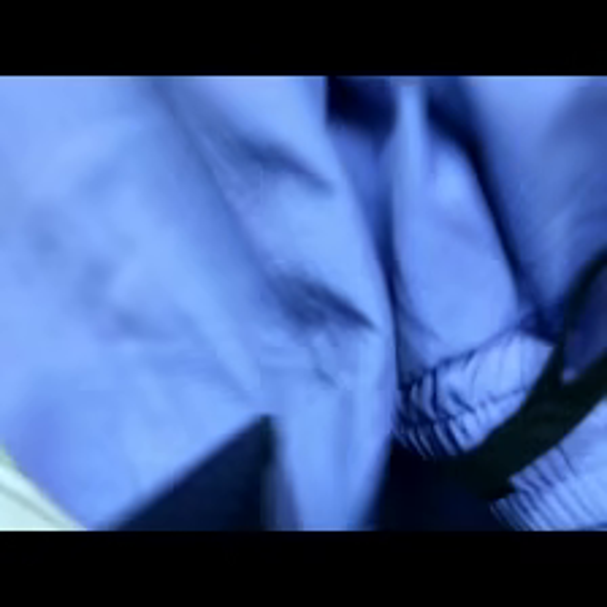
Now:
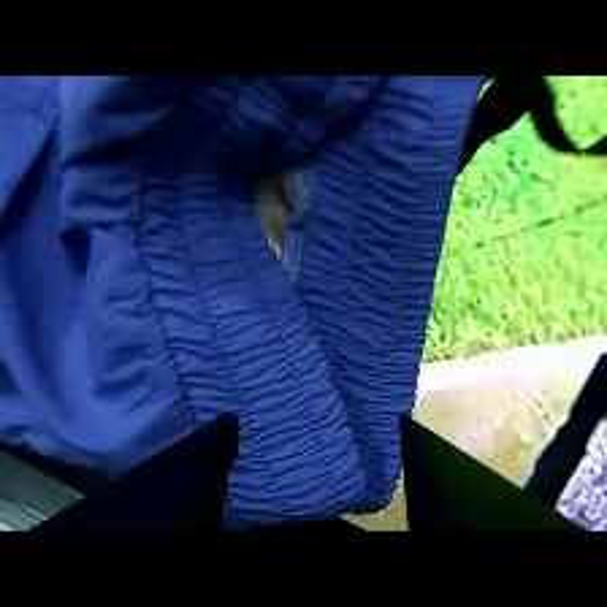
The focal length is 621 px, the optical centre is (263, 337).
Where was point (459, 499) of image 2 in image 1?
on the gripper
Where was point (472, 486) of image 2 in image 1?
on the gripper
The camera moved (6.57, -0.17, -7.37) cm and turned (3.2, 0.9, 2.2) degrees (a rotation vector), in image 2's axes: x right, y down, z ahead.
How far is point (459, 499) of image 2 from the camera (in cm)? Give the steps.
Same point in image 1: it moves with the camera, so can't triangulate
Depth ≈ 11.7 cm
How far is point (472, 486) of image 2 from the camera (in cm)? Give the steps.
Same point in image 1: it moves with the camera, so can't triangulate
Depth ≈ 12.0 cm
